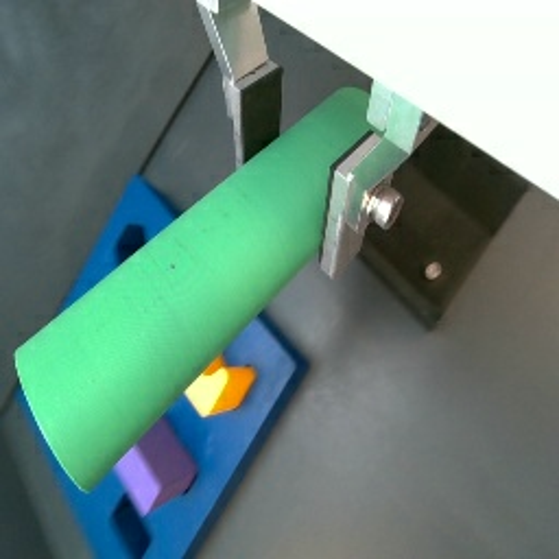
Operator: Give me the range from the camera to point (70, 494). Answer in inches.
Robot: 13.2 inches
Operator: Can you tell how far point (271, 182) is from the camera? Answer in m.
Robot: 0.139 meters
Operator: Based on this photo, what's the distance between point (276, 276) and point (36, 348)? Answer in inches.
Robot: 3.3 inches
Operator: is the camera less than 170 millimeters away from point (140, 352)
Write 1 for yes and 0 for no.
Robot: 1
